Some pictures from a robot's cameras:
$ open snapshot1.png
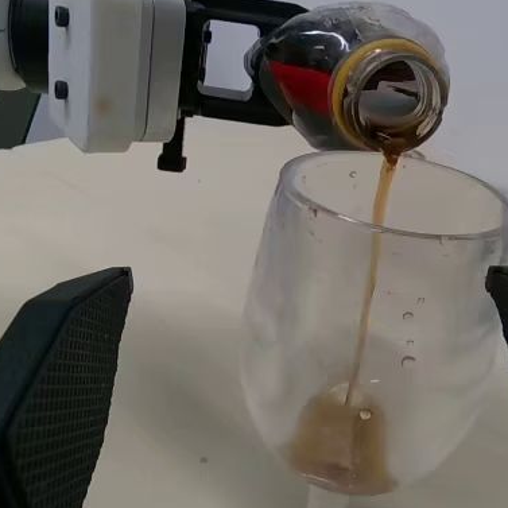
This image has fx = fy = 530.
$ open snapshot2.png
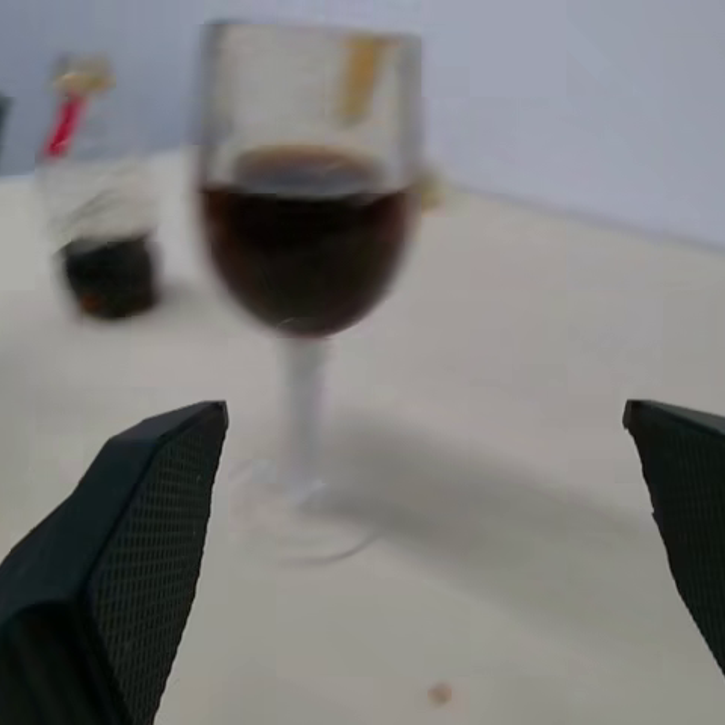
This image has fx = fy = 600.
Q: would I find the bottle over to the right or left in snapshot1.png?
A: right
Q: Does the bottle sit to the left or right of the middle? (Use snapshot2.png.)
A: left
